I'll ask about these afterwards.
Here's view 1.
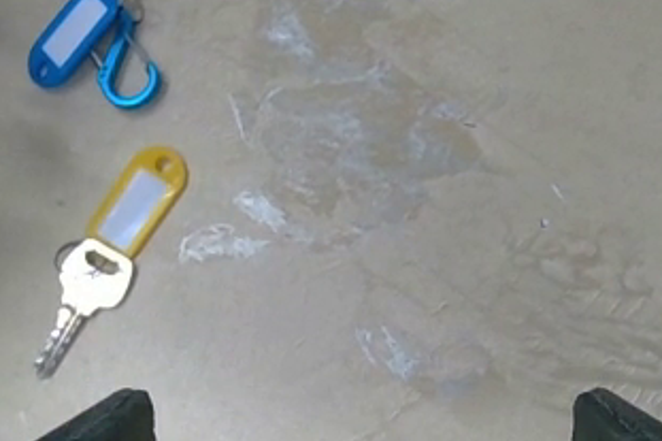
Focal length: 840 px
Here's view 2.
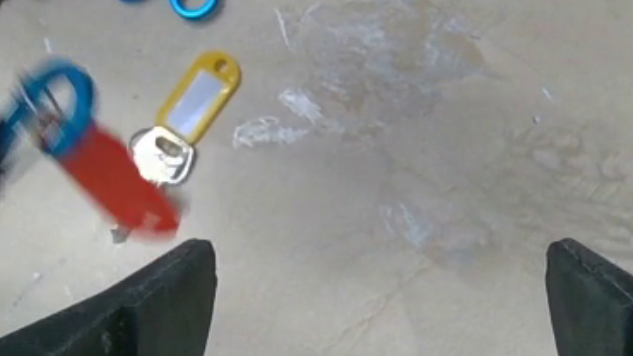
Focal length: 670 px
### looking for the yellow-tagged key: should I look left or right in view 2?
left

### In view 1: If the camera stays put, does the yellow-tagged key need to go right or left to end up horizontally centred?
right

